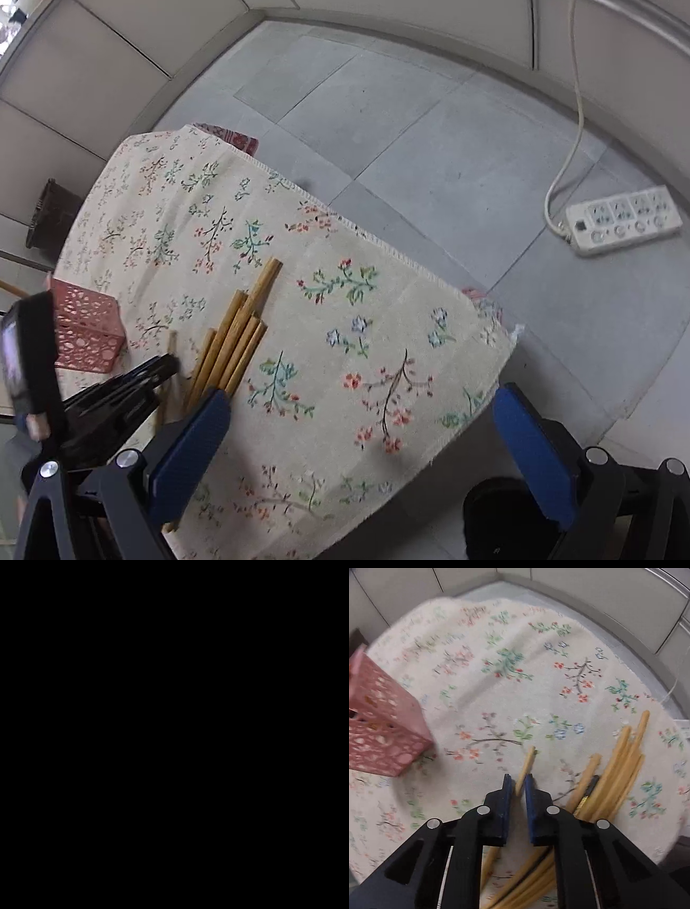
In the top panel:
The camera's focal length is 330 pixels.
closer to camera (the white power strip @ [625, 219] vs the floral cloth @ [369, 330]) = floral cloth
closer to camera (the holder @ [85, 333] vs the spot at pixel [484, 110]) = holder @ [85, 333]
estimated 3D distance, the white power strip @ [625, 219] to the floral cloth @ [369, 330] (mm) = 421
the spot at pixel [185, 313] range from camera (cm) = 26.3
